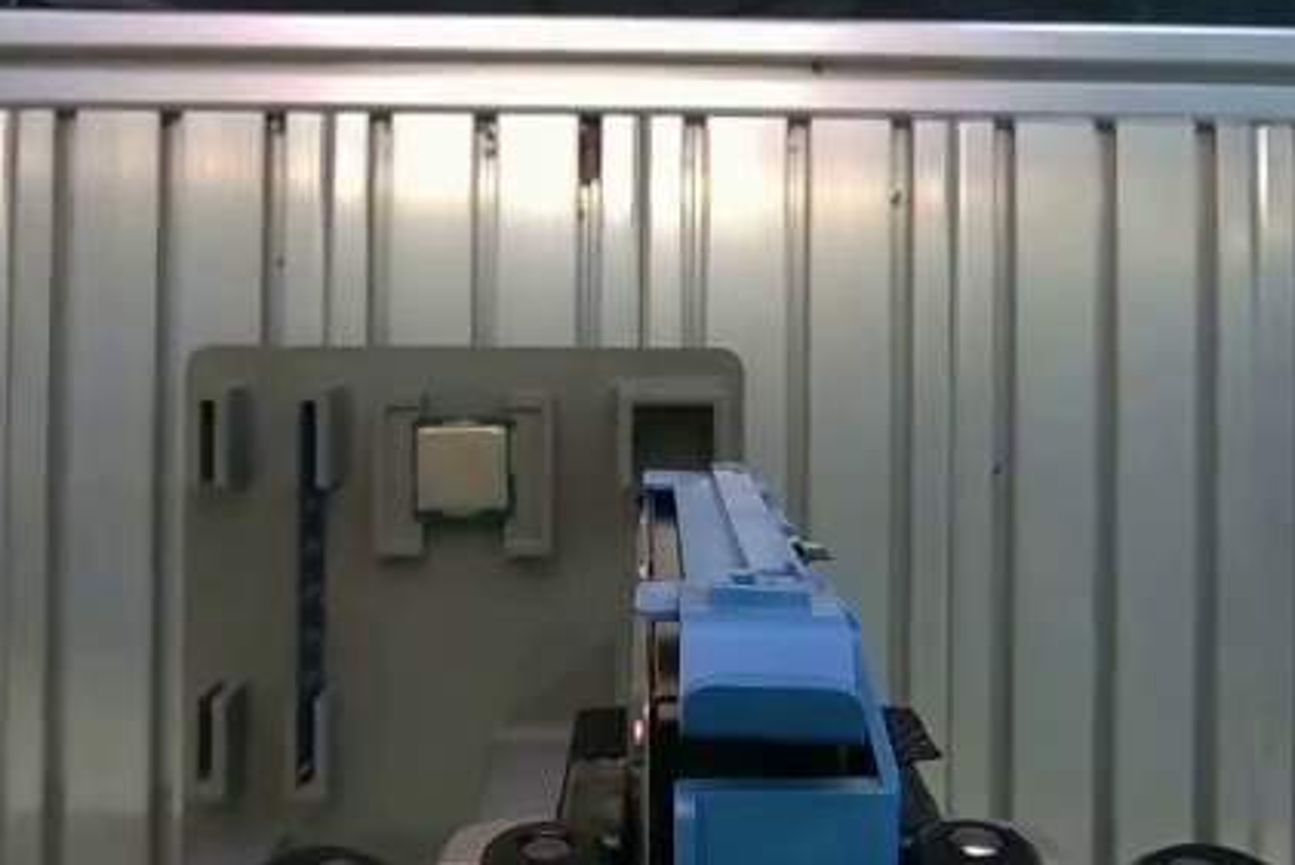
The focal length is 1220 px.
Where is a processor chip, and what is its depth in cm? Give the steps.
Location: (456, 460)
Edges: (461, 420), (461, 518)
Size in pixels = 518 − 420 = 98 px
True size ≈ 3.6 cm
Depth = focal length × true size ÷ size in pixels = 1220 × 3.6 ÷ 98 = 44.8 cm
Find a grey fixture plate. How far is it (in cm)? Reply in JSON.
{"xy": [269, 583], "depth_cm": 44.9}
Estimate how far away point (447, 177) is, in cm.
46.6
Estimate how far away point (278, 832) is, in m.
0.444
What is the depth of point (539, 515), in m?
0.445
